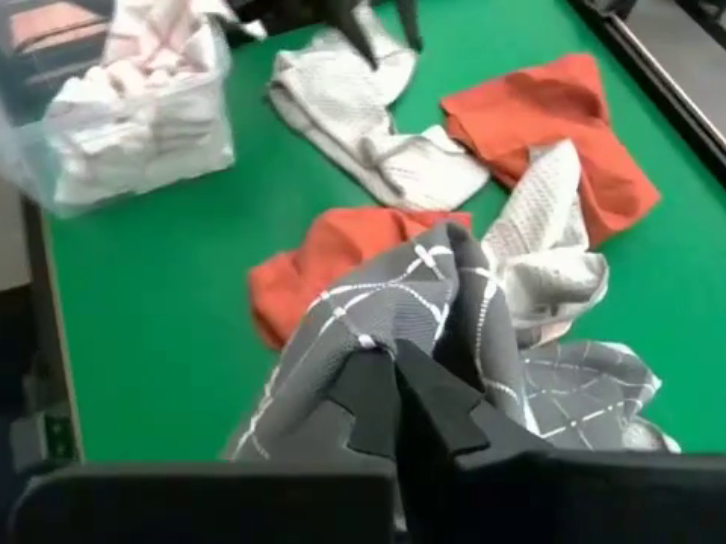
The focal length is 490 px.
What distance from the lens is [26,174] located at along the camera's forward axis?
46.7cm

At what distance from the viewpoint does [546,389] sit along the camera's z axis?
0.381 meters

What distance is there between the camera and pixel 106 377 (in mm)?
458

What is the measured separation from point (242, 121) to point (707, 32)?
1.972 m

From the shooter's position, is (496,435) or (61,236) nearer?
(496,435)

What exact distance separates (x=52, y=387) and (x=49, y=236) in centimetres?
17.2

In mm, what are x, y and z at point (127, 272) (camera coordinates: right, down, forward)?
(-247, 1, 502)

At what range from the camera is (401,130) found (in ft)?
1.901

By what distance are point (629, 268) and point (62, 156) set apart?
57.7 centimetres

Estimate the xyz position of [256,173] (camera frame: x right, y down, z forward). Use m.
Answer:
(-0.122, -0.113, 0.553)

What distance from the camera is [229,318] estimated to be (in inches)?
18.99

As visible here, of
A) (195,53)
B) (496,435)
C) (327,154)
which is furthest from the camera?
(327,154)

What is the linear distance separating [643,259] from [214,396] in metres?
0.452

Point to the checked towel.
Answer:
(404, 324)

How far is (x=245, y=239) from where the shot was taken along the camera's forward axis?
518 mm

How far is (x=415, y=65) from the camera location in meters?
0.619

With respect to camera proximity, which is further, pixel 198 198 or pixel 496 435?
pixel 198 198

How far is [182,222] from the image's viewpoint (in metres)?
0.527
